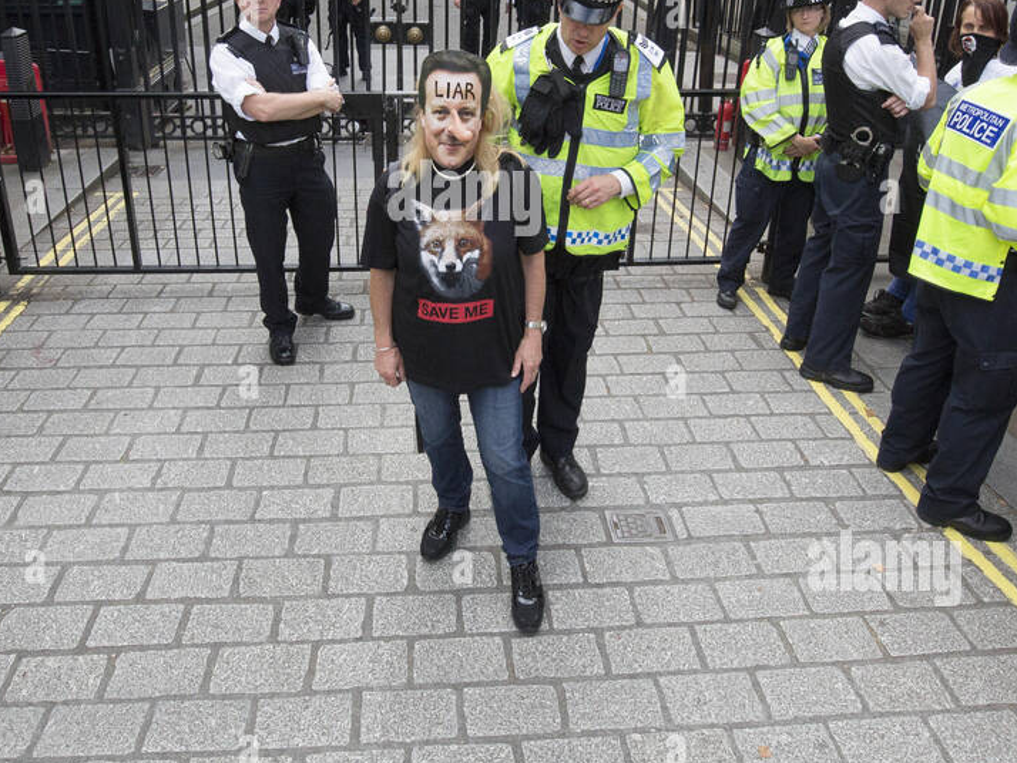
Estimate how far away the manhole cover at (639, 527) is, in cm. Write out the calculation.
Edges: (607, 527), (671, 526)
Actual size ≈ 28.2 cm
Size in pixels = √((671 − 607)² + (527 − 526)²) = 64 px
Focal length ≈ 870 px
Distance from the camera = focal length × actual size ÷ size in pixels = 870 × 28.2 ÷ 64 = 383.3 cm
